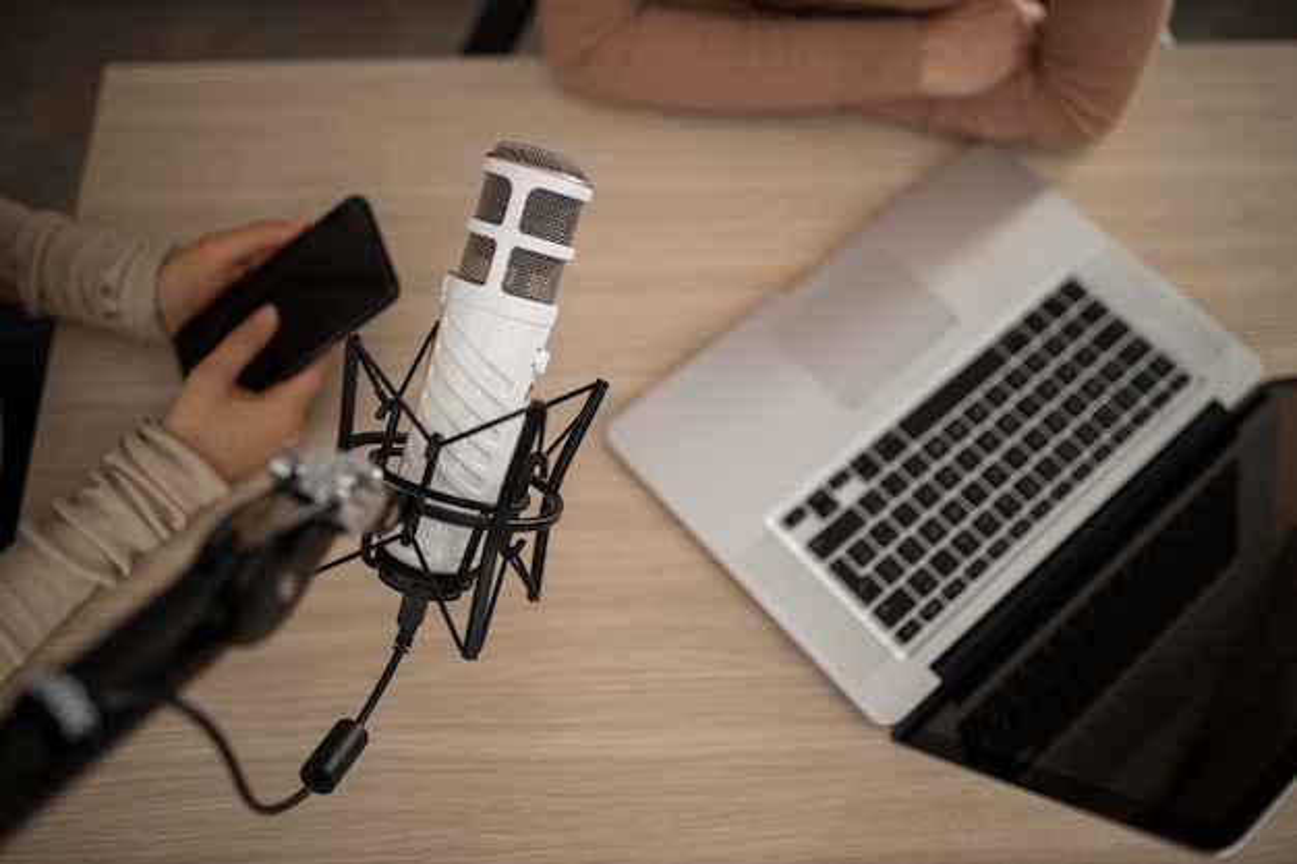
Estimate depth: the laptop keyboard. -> 114.1 centimeters
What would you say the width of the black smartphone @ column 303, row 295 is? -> 6.1 centimeters
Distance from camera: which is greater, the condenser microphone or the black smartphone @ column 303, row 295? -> the black smartphone
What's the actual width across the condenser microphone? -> 4.8 centimeters
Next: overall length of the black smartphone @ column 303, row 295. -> 13.7 centimeters
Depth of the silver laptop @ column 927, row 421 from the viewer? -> 115.0 centimeters
